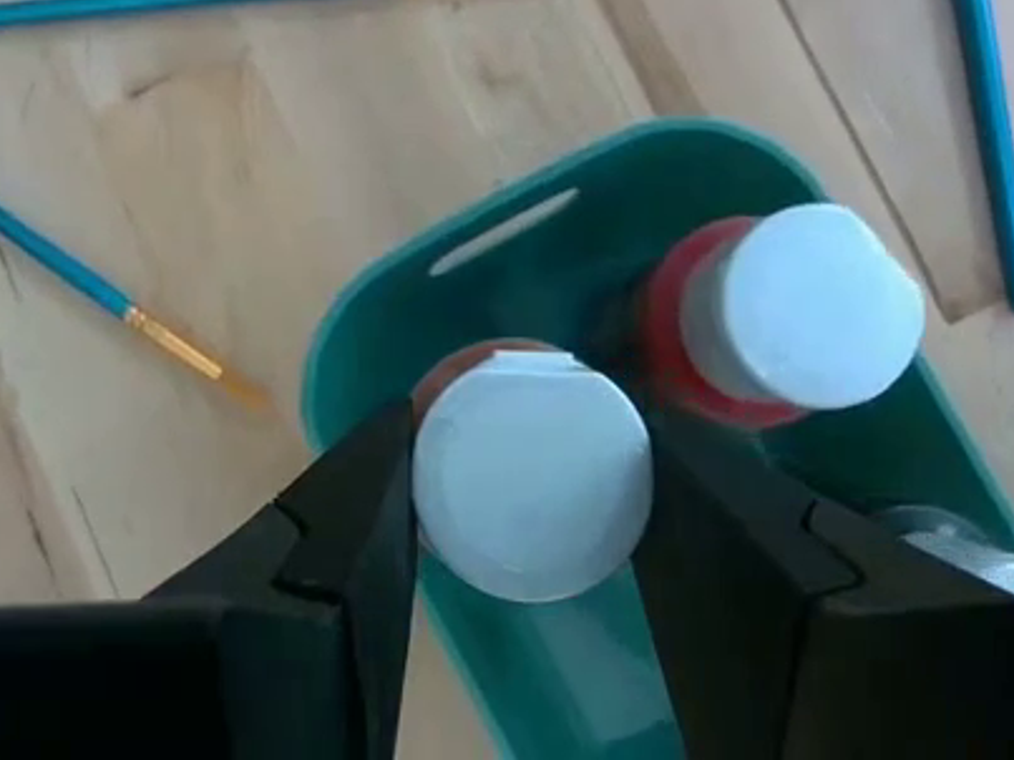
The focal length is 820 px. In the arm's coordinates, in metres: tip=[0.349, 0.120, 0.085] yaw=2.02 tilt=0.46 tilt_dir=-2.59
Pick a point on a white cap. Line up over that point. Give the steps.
White cap: at (534, 479)
Spot straight below the gripper: (538, 439)
Offset right in the picture ≈ -0.001 m
Offset up in the picture ≈ -0.003 m
Picture right, in the arm's axes = (cos(yaw), sin(yaw)) = (cos(2.02), sin(2.02)) = (-0.434, 0.901)
Picture up, in the arm's axes = (-sin(yaw), cos(yaw)) = (-0.901, -0.434)
Move = offset right × picture right + offset up × picture up = -0.001 × (-0.434, 0.901) + (-0.003) × (-0.901, -0.434) = (0.003, 0.000) m
Goal = tip + move = (0.349, 0.120) + (0.003, 0.000) = (0.352, 0.120) m
Length of the move = √(0.003² + 0.000²) = 0.003 m
Lined up to begin with (within 0.02 m)? 0.003 < 0.02, so yes
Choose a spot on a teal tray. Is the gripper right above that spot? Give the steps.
Teal tray: at (411, 285)
Spot straight below the gripper: (538, 439)
Offset right in the picture ≈ -0.023 m
Offset up in the picture ≈ 0.027 m
Picture right, in the arm's axes = (cos(yaw), sin(yaw)) = (cos(2.02), sin(2.02)) = (-0.434, 0.901)
Picture up, in the arm's axes = (-sin(yaw), cos(yaw)) = (-0.901, -0.434)
Move = offset right × picture right + offset up × picture up = -0.023 × (-0.434, 0.901) + 0.027 × (-0.901, -0.434) = (-0.014, -0.032) m
Goal = tip + move = (0.349, 0.120) + (-0.014, -0.032) = (0.335, 0.088) m
Length of the move = √((-0.014)² + (-0.032)²) = 0.035 m
Lined up (within 0.02 m)? 0.035 ≥ 0.02, so no
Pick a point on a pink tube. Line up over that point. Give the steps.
Pink tube: at (803, 308)
Spot straight below the gripper: (538, 439)
Offset right in the picture ≈ 0.034 m
Offset up in the picture ≈ 0.018 m
Picture right, in the arm's axes = (cos(yaw), sin(yaw)) = (cos(2.02), sin(2.02)) = (-0.434, 0.901)
Picture up, in the arm's axes = (-sin(yaw), cos(yaw)) = (-0.901, -0.434)
Move = offset right × picture right + offset up × picture up = 0.034 × (-0.434, 0.901) + 0.018 × (-0.901, -0.434) = (-0.031, 0.023) m
Goal = tip + move = (0.349, 0.120) + (-0.031, 0.023) = (0.318, 0.143) m
Length of the move = √((-0.031)² + 0.023²) = 0.039 m
Lined up to begin with (within 0.02 m)? 0.039 ≥ 0.02, so no
